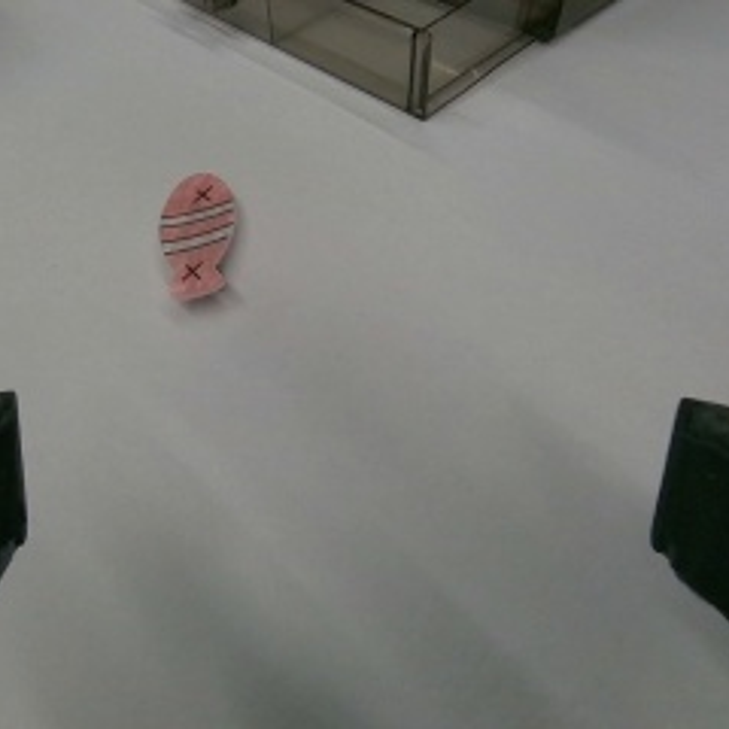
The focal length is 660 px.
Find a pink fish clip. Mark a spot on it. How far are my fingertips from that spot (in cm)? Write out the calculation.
Where the fingertips would meet: pixel (321, 402), depth ~ 11.2 cm
Pink fish clip: pixel (195, 226), depth ~ 19.6 cm
Forward = object depth - fingertip depth = 19.6 - 11.2 = 8.4 cm
Right of the fingertips ~ -3.1 cm
Down from the fingertips ~ -4.7 cm
Total distance = sqrt(forward**2 + right**2 + down**2) = sqrt(8.4**2 + (-3.1)**2 + (-4.7)**2) = 10.1 cm
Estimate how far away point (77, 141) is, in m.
0.237
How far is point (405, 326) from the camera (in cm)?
17.3
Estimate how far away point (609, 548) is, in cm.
13.4
